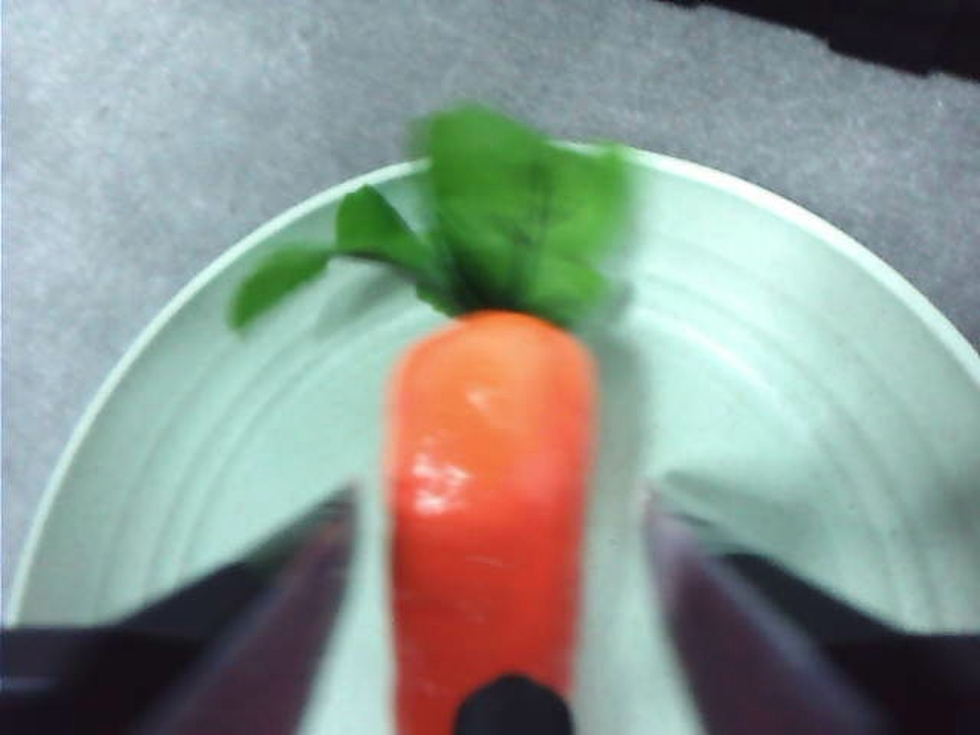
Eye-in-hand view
Q: What's the remaining forward stroke to the green plate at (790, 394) (millimeters)?
A: 16 mm
Q: For alignment with the green plate, is a rightward move of the end effector required?
A: yes
Q: How big a vertical shift, in the gripper's frame, aims the gripper at the green plate (millimeters)?
A: up by 15 mm
